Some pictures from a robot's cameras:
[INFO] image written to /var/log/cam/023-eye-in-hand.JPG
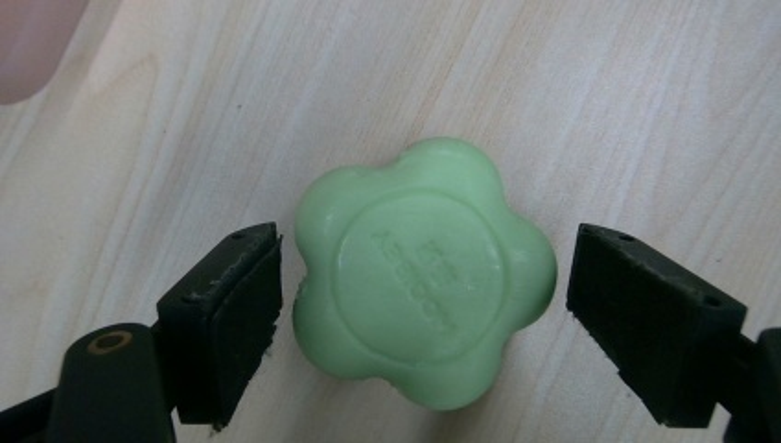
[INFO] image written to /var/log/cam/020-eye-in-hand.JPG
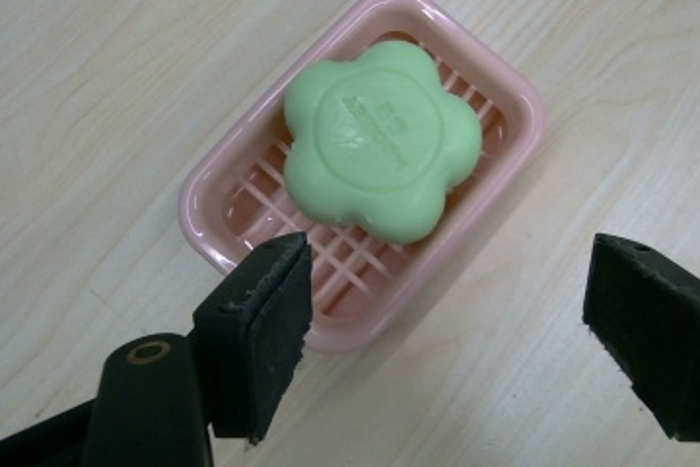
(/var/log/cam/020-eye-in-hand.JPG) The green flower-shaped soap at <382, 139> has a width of 58 millimetres.
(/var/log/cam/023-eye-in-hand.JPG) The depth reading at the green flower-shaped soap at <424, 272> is 88 millimetres.
